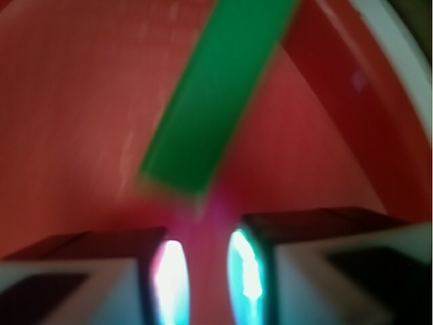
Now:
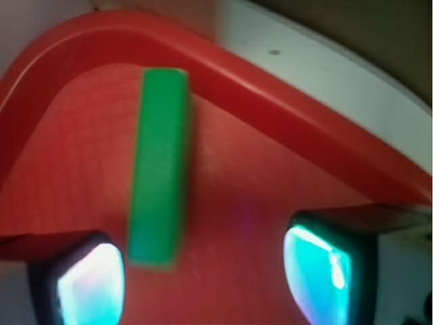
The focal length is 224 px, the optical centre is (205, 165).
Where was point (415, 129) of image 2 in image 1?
out of view
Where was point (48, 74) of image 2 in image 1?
out of view
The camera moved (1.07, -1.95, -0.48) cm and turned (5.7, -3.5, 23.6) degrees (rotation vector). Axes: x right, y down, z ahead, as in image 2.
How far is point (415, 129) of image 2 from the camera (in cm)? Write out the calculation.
In image 1: out of view, so can't triangulate
Depth ≈ 9.8 cm
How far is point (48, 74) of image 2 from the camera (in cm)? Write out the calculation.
In image 1: out of view, so can't triangulate
Depth ≈ 9.6 cm
